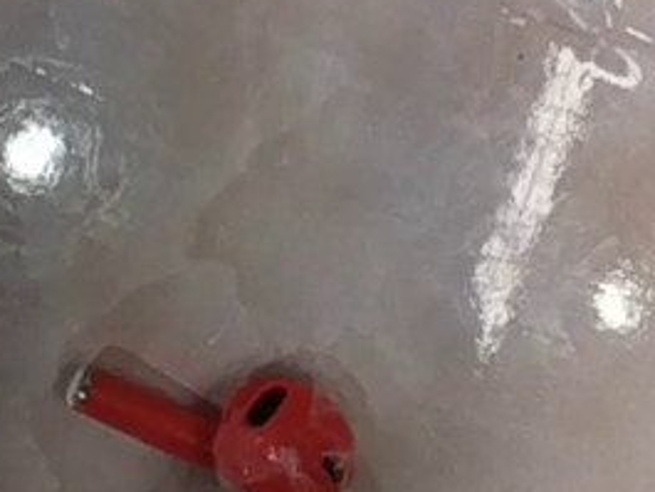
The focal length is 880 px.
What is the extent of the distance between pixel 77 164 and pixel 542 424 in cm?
6.7

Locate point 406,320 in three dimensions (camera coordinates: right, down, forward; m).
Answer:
(0.010, 0.009, 0.106)

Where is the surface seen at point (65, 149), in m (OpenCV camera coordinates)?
(-0.031, -0.011, 0.099)

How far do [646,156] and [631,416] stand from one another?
0.034m

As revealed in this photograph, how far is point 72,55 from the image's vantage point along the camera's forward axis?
0.097 m

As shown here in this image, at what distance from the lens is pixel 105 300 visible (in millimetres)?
103

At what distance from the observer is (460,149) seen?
0.334 feet

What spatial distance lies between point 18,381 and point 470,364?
5.7cm

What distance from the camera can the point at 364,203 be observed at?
0.103 metres

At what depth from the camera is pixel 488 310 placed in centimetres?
10.6

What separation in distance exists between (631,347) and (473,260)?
0.081 feet

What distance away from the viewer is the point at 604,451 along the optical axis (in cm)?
11.1

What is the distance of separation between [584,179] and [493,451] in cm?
3.6

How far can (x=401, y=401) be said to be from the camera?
108 mm

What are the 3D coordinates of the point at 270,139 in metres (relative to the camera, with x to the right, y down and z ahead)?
(-0.007, -0.012, 0.100)

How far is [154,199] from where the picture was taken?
0.332 ft

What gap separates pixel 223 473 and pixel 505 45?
0.061 metres

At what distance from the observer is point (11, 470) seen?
0.108 meters
